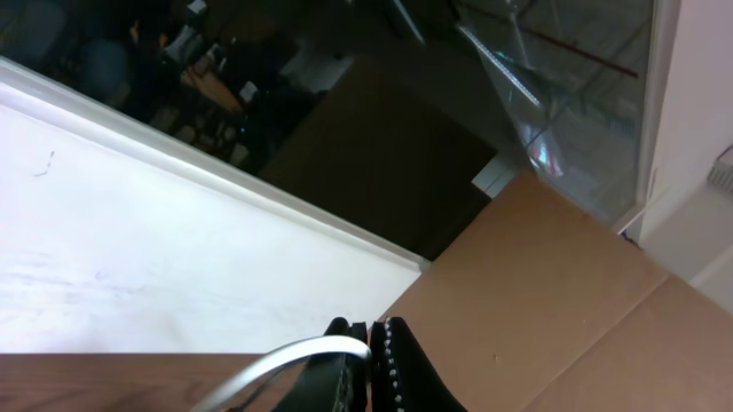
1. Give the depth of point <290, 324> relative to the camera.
87.5 centimetres
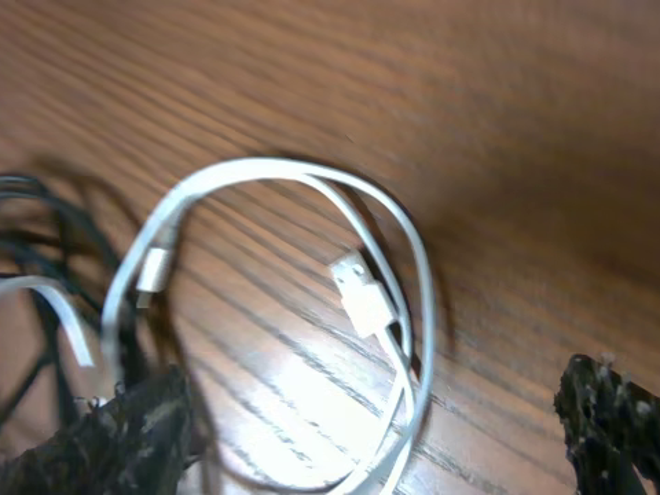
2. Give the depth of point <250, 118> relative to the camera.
16.2 centimetres
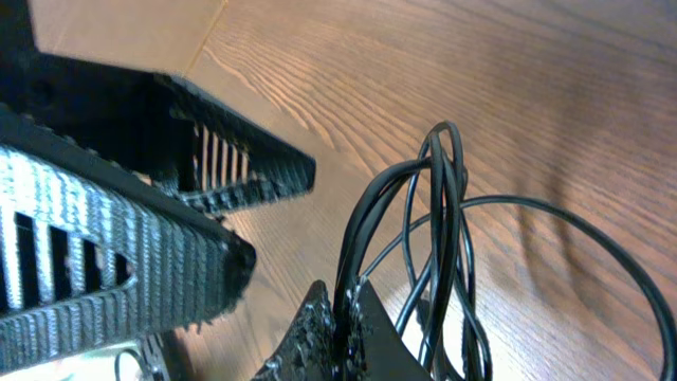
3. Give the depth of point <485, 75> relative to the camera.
33.2 centimetres
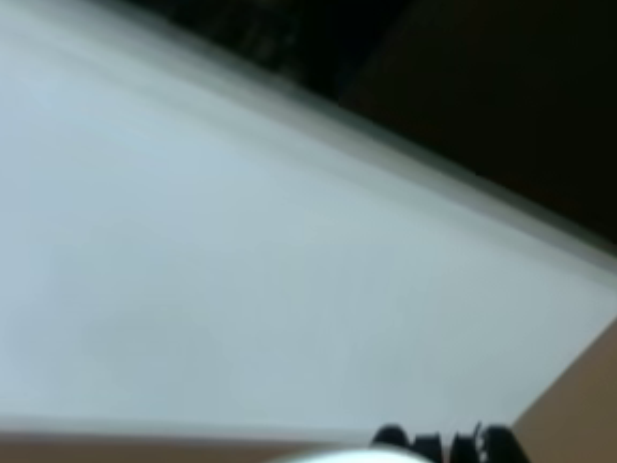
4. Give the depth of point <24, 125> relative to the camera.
49.5 centimetres
